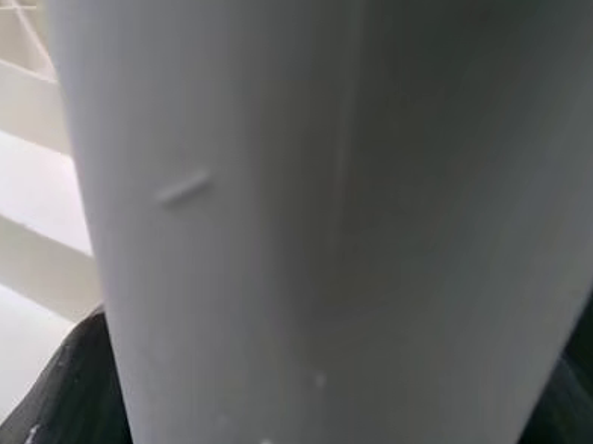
Depth to the spot at [558, 423], please. Give it in centimetres. Leave out the unit. 6.1
depth of the spot at [510, 132]
Give it in centimetres. Leave out the unit. 4.8
Using depth, how far is the spot at [510, 132] from the spot at [292, 6]? Give it in centimetres. Leave out the unit. 1.9
Under 10 centimeters from the camera, the spot at [557, 11]? (Y/N) Y
